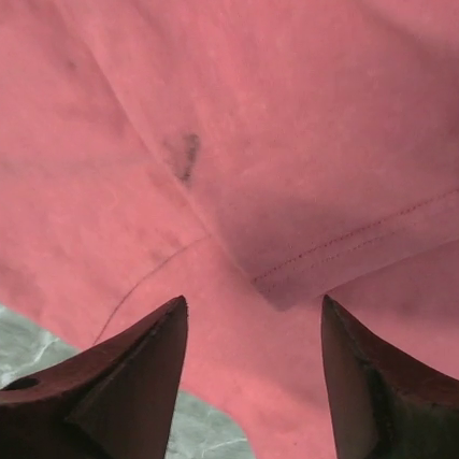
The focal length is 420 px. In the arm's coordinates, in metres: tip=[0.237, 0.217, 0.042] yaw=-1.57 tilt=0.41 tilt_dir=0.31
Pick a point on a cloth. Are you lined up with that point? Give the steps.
Cloth: at (253, 158)
Spot straight below the gripper: (266, 262)
Offset right in the image ≈ -0.005 m
Offset up in the image ≈ 0.045 m
Image right, in the arm's axes = (cos(yaw), sin(yaw)) = (cos(-1.57), sin(-1.57)) = (0.001, -1.000)
Image up, in the arm's axes = (-sin(yaw), cos(yaw)) = (1.000, 0.001)
Move = offset right · image right + offset up · image up = -0.005 · (0.001, -1.000) + 0.045 · (1.000, 0.001) = (0.045, 0.005) m
New position = tip + move = (0.237, 0.217) + (0.045, 0.005) = (0.282, 0.222) m
Distance to move = √(0.045² + 0.005²) = 0.045 m
Lined up (within 0.02 m)? 0.045 ≥ 0.02, so no
